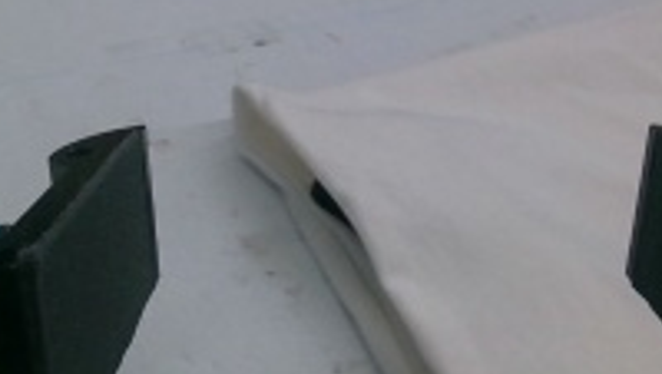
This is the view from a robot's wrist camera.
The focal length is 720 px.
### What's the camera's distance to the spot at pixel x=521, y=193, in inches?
9.7 in

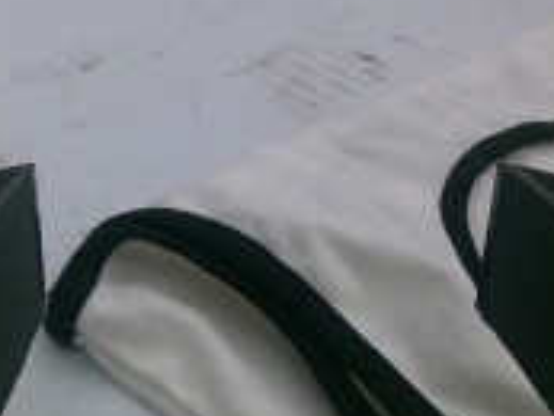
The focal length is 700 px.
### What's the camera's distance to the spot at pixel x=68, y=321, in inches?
6.6 in

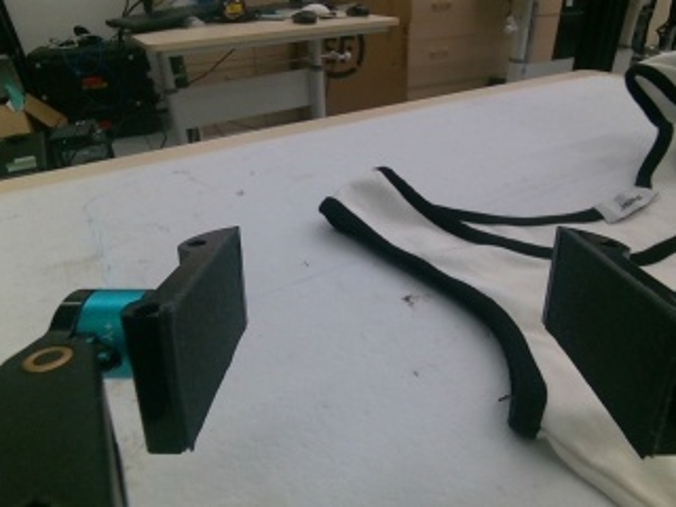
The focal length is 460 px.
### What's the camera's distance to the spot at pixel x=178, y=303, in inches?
2.9 in

